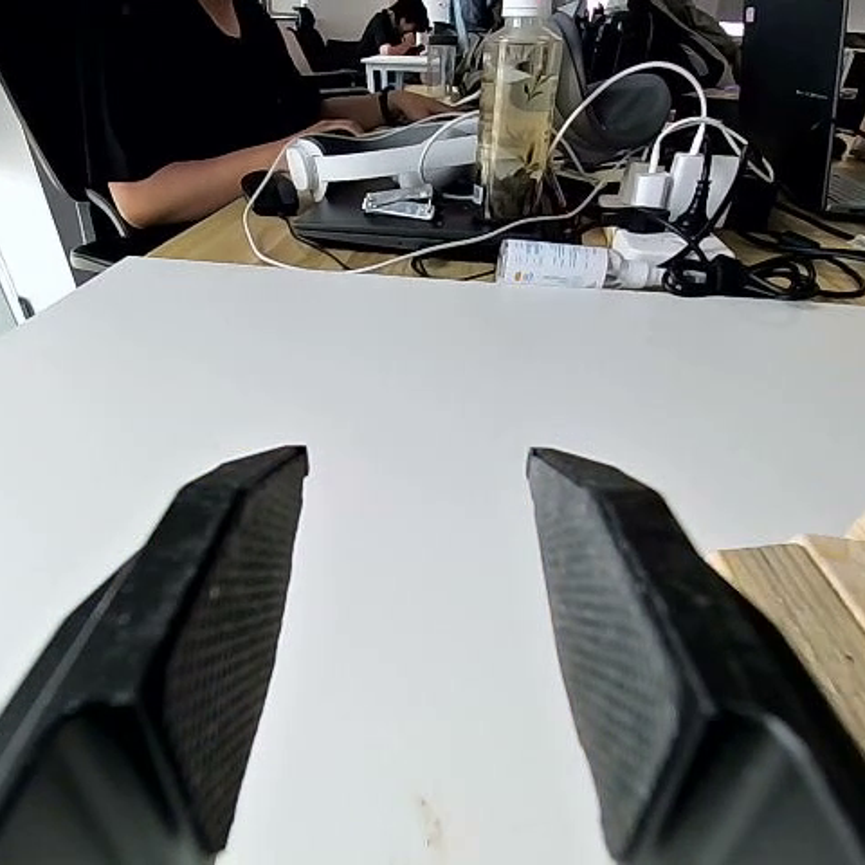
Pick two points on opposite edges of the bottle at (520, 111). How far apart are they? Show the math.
Real size ~ 6.2 cm
Endpoints: (481, 109), (551, 113)
Apparent size = sqrt((551 - 481)**2 + (113 - 109)**2) = 70 px
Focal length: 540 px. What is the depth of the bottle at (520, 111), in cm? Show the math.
Depth = focal length * real size / apparent size = 540 * 6.2 / 70 = 47.8 cm
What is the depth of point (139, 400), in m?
0.32
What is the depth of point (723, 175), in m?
0.51
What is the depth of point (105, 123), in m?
0.81
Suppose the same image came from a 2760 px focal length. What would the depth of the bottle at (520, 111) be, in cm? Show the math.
Depth = focal length * real size / apparent size = 2760 * 6.2 / 70 = 244.5 cm
